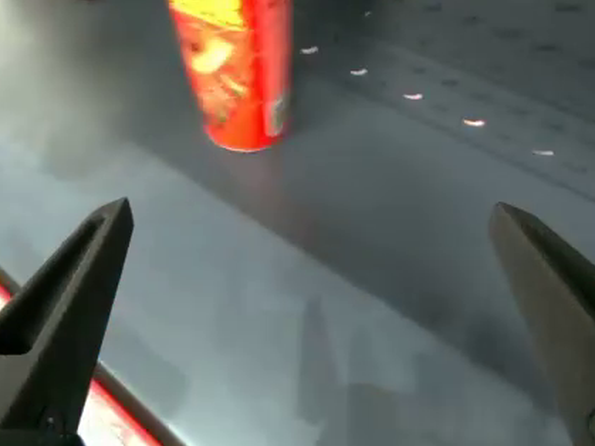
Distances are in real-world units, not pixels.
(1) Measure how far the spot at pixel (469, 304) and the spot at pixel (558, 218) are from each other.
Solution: 98 millimeters
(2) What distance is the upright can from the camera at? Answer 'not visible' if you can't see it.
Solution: 295 millimeters
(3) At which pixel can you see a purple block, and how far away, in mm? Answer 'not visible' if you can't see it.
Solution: not visible
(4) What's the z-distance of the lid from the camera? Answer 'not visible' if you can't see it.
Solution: not visible
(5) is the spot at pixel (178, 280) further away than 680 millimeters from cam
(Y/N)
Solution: N
